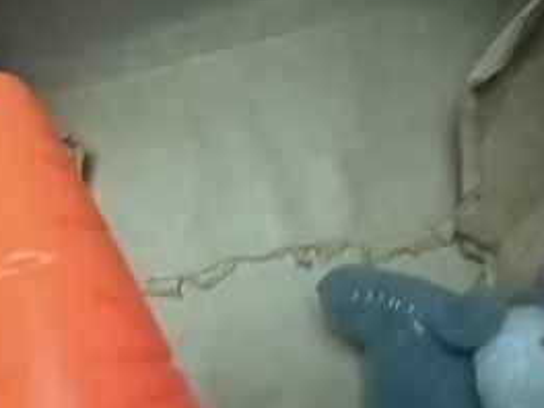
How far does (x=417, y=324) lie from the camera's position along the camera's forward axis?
18.1 cm

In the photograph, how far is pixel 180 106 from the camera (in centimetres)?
20.0

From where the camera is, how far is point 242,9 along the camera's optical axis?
20.7cm

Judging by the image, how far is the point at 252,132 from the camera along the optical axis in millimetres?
199

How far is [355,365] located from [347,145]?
0.061m

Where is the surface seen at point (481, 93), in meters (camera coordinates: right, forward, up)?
(0.057, 0.204, 0.030)

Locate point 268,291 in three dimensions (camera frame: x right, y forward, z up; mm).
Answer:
(0, 190, -24)

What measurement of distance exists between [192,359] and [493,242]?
87 millimetres

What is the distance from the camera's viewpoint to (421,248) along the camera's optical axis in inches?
7.63

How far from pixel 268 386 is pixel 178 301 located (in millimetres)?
34

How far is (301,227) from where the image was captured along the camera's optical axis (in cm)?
19.4

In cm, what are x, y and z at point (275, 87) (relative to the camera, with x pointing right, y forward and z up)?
(0.1, 20.3, 3.3)

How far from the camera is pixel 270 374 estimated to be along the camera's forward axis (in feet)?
0.610

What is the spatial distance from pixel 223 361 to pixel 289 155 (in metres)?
0.060

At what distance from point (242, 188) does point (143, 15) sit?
5.8 cm

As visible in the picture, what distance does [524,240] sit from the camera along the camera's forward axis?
19.7 centimetres

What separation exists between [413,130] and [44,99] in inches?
4.11

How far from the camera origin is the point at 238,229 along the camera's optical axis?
7.60 inches
